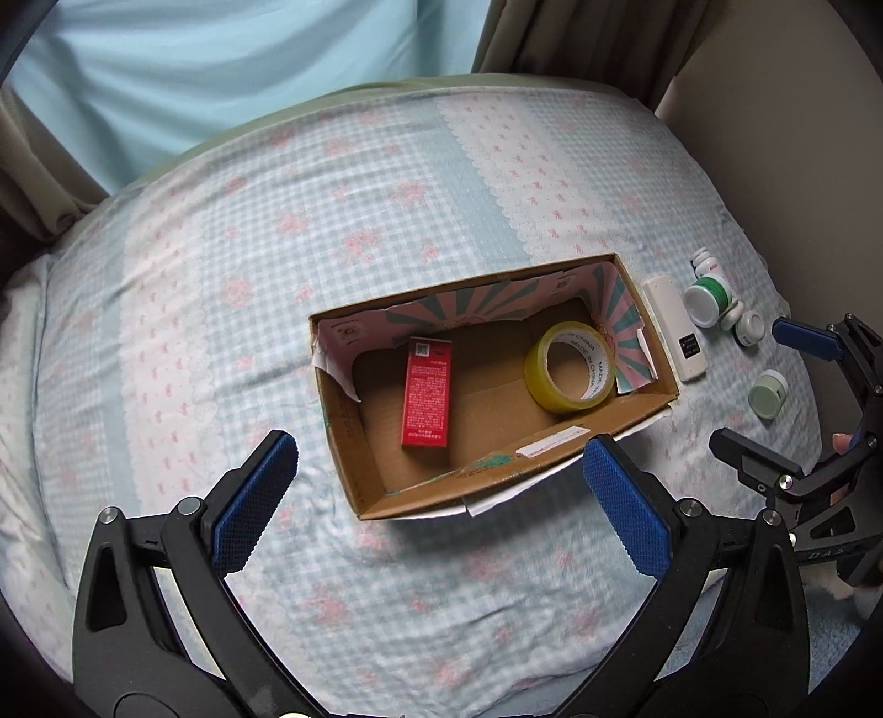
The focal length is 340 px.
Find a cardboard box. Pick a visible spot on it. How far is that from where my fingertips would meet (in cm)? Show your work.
Where the fingertips would meet: pixel (440, 443), depth ≈ 13.1 cm
Cardboard box: pixel (504, 437), depth ≈ 32.7 cm
Forward = object depth - fingertip depth = 32.7 - 13.1 = 19.6 cm
Right of the fingertips ≈ 6.3 cm
Down from the fingertips ≈ 4.7 cm
Straight-line distance = √(forward² + right² + down²) = √(19.6² + 6.3² + 4.7²) = 21.1 cm
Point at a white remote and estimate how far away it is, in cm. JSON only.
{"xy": [679, 332], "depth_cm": 36.5}
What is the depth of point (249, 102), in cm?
52.2
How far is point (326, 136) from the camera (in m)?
0.427
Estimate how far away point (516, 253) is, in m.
0.393
